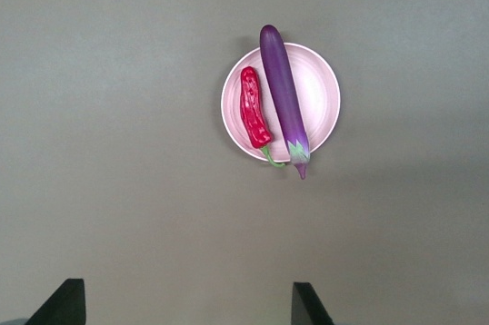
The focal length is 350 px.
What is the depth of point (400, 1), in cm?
56.6
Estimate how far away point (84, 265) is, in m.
0.713
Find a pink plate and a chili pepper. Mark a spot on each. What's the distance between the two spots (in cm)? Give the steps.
Pink plate: pixel (315, 82), depth ~ 59.5 cm
Chili pepper: pixel (251, 115), depth ~ 58.7 cm
Difference across the image ~ 12.5 cm
Depth difference = 59.5 - 58.7 = 0.8 cm
Total distance = sqrt(difference across the image**2 + depth difference**2) = sqrt(12.5**2 + 0.8**2) = 12.5 cm
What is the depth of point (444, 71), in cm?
58.6
